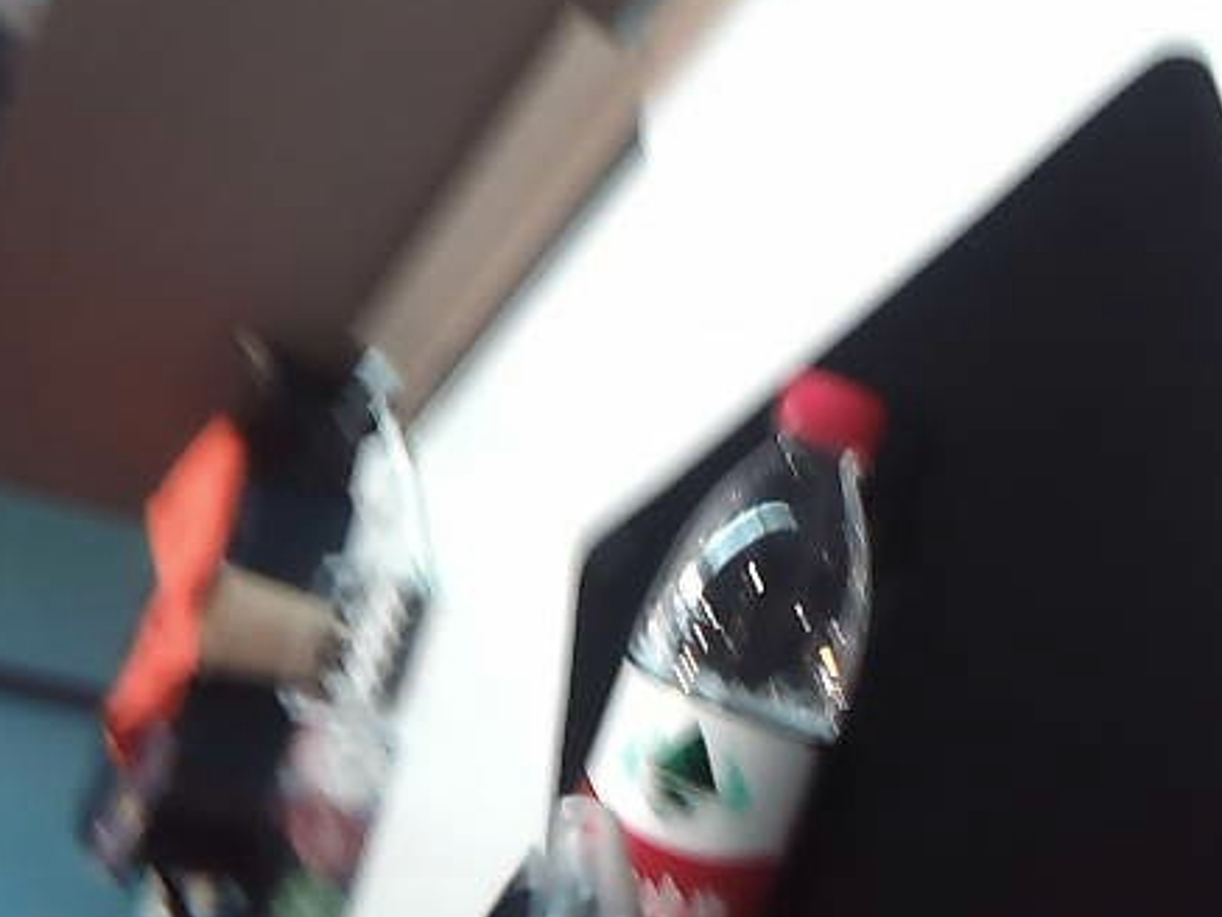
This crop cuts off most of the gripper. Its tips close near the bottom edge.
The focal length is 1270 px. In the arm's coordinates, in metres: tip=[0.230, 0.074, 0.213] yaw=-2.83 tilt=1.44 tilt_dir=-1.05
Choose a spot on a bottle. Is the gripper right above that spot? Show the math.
Bottle: pixel (739, 717)
Where the gripper would land: right of the picture
Gap right in the picture ≈ -0.173 m
Gap up in the picture ≈ 0.143 m
Picture right, in the arm's axes = (cos(yaw), sin(yaw)) = (cos(-2.83), sin(-2.83)) = (-0.952, -0.307)
Picture up, in the arm's axes = (-sin(yaw), cos(yaw)) = (0.307, -0.952)
Move = gap right · picture right + gap up · picture up = -0.173 · (-0.952, -0.307) + 0.143 · (0.307, -0.952) = (0.209, -0.083) m
Goal = tip + move = (0.230, 0.074) + (0.209, -0.083) = (0.439, -0.009) m
Length of the move = √(0.209² + (-0.083)²) = 0.225 m
Lined up (within 0.02 m)? 0.225 ≥ 0.02, so no
